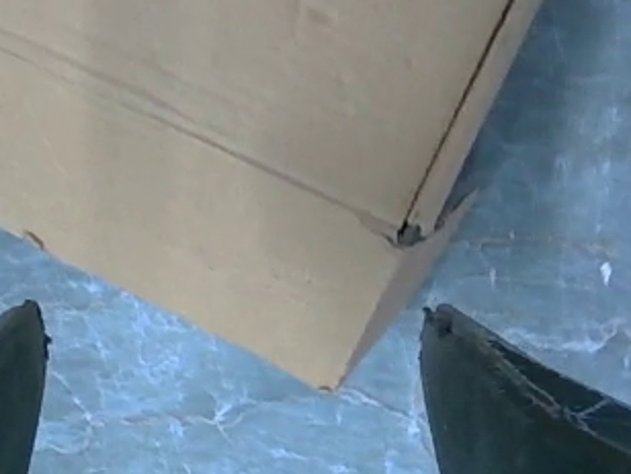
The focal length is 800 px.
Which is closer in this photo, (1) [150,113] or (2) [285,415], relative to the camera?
(1) [150,113]

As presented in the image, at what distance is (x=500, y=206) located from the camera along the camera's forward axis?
248 millimetres

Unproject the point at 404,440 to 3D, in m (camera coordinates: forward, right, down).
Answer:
(0.273, 0.030, 0.068)

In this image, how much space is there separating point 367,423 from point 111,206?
11.8cm

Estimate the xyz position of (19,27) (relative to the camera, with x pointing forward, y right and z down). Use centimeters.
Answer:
(20.1, -7.7, -5.4)

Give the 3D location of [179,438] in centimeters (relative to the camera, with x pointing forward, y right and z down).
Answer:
(29.2, -5.0, 7.4)

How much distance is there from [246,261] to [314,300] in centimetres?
2.0

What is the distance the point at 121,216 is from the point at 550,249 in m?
0.13

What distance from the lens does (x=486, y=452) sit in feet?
0.37

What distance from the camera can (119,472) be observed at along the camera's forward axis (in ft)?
0.99

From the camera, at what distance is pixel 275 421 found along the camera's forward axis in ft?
0.93

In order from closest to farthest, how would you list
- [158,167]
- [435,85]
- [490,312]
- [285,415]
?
[435,85] < [158,167] < [490,312] < [285,415]

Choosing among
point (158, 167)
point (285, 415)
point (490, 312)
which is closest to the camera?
point (158, 167)

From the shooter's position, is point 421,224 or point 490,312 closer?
point 421,224

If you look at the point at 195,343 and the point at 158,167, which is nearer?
the point at 158,167

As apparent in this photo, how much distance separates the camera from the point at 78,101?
0.20m

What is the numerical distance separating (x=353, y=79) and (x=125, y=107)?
5.9 cm

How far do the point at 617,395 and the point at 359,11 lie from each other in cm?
14.8

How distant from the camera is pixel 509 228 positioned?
0.25 meters

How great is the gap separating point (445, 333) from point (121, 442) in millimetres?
198

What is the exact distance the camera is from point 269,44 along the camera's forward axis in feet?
0.61

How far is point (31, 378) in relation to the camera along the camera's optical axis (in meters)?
0.14

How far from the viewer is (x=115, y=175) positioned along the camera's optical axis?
0.21 metres
